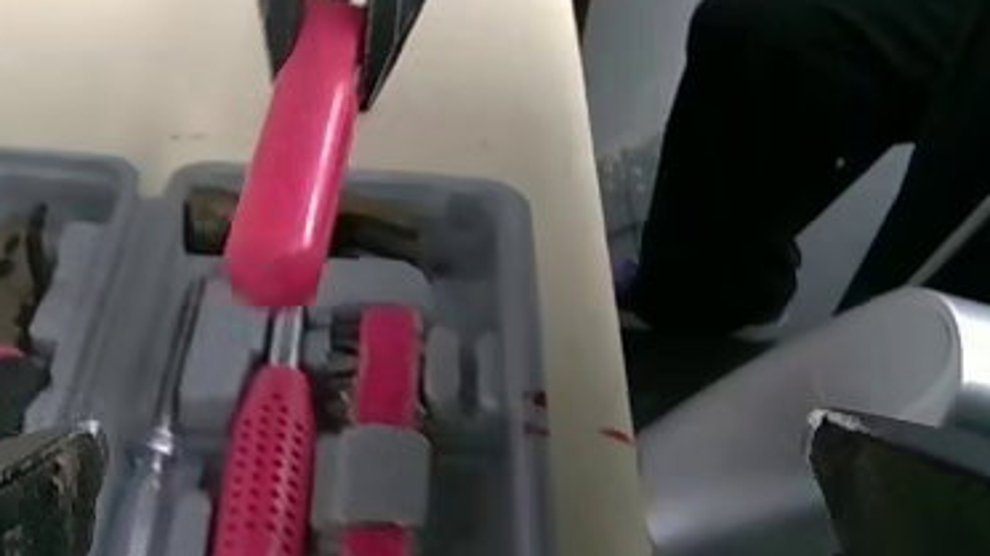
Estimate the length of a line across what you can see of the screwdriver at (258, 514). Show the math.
Real size ~ 2.2 cm
Edges: (218, 511), (308, 519)
Size in the image = sqrt((308 - 218)**2 + (519 - 511)**2) = 90 px
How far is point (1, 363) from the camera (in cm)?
27.7
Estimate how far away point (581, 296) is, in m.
0.326
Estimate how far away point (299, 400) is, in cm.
27.5
